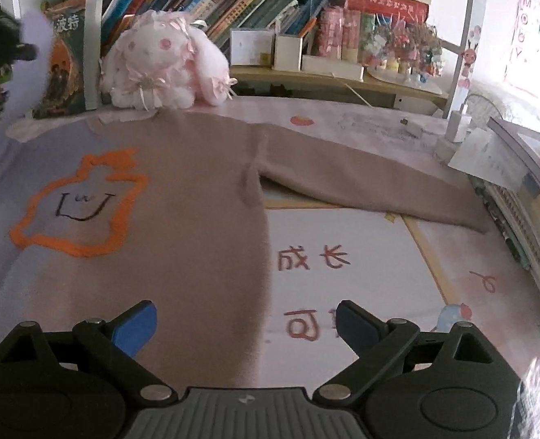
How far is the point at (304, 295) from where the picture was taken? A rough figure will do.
0.23 m

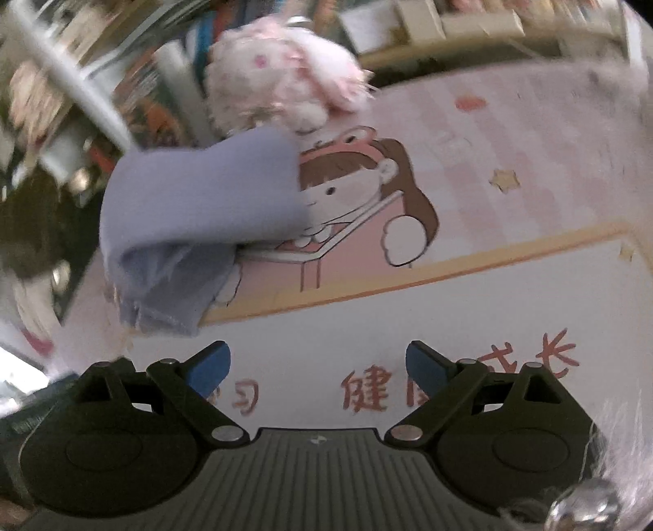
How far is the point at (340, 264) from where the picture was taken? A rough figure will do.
0.22 m

